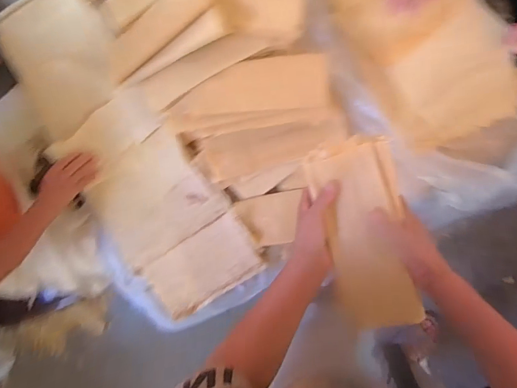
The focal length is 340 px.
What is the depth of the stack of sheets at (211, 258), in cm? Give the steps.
Endpoints: (156, 297), (250, 234)
Actual span: about 26.3 cm
Span in pixels = sqrt((250 - 156)^2 + (297 - 234)^2) = 113 px
Distance = focal length * actual span / span in pixels = 340 * 26.3 / 113 = 79.1 cm
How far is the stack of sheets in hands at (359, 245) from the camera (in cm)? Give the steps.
Endpoints: (343, 140), (394, 326)
Actual span: about 28.1 cm
Span in pixels = sqrt((394 - 343)^2 + (326 - 140)^2) = 193 px
Distance = focal length * actual span / span in pixels = 340 * 28.1 / 193 = 49.5 cm
